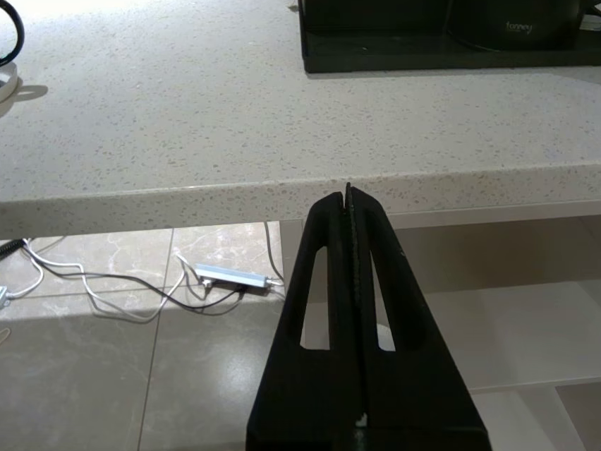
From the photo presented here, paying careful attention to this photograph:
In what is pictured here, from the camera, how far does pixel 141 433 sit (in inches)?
42.93

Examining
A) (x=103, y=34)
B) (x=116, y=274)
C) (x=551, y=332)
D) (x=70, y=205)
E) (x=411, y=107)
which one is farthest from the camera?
(x=116, y=274)

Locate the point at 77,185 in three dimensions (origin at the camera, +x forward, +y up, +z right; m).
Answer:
(0.321, 0.027, -0.155)

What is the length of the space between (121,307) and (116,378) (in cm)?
21.7

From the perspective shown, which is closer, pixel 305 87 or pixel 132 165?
pixel 132 165

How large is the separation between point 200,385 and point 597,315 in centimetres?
89.2

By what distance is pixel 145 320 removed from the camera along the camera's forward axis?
4.240 ft

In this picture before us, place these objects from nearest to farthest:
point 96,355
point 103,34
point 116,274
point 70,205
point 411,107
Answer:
point 70,205
point 411,107
point 103,34
point 96,355
point 116,274

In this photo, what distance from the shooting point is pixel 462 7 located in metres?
0.496

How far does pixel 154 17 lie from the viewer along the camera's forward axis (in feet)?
1.680

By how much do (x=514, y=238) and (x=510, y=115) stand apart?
0.505 m

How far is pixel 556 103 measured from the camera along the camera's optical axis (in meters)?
0.399

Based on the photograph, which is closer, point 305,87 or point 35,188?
point 35,188

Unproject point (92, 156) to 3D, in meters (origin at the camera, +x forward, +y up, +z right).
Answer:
(0.344, 0.052, -0.154)

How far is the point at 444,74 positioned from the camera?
43.1cm

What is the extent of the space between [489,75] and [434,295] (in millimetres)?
410

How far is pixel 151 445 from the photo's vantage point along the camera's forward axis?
1.071 meters

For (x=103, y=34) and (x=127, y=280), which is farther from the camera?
(x=127, y=280)

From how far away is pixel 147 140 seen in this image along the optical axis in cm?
35.6

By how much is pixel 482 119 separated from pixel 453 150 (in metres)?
0.055

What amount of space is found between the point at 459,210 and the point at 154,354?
1072 mm

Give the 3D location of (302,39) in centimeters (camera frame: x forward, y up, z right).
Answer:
(45.3, 18.5, 0.3)

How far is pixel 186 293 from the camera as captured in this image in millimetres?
1348
